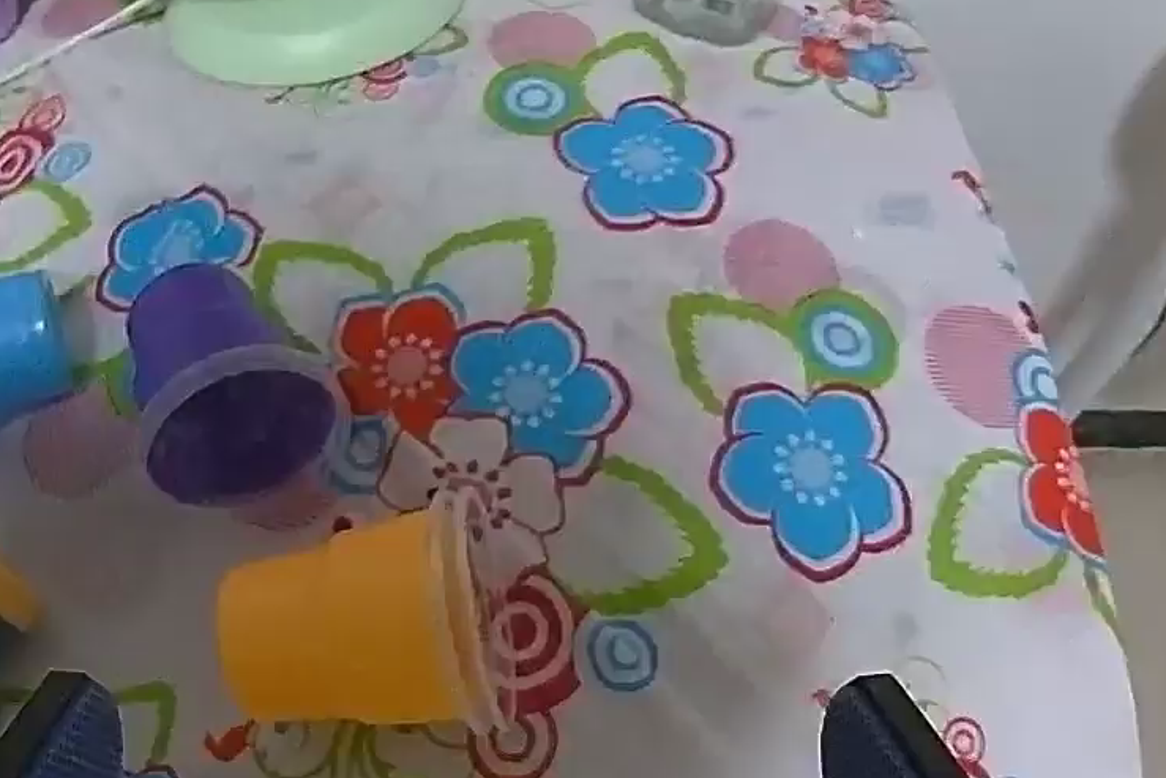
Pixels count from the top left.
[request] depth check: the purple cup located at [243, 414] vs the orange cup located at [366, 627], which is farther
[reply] the purple cup
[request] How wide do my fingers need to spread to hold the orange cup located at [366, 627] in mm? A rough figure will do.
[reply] 57 mm
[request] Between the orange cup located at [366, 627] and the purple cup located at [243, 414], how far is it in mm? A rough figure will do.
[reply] 110 mm
